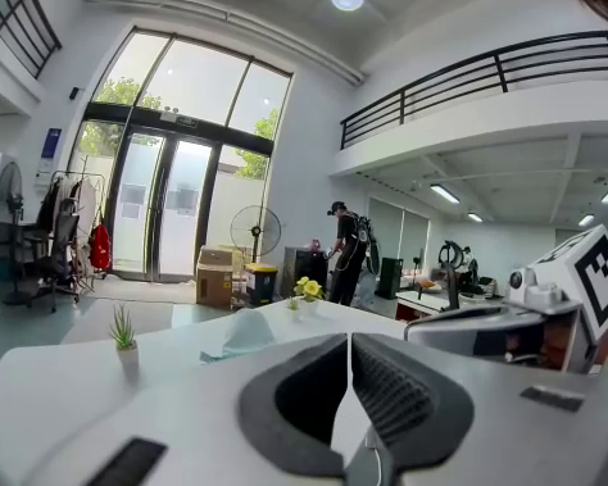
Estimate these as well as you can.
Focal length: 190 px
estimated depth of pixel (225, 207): 128.8 inches
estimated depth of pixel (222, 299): 101.8 inches
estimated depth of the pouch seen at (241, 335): 18.9 inches
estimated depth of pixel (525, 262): 120.5 inches
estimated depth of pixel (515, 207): 116.1 inches
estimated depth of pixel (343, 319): 29.7 inches
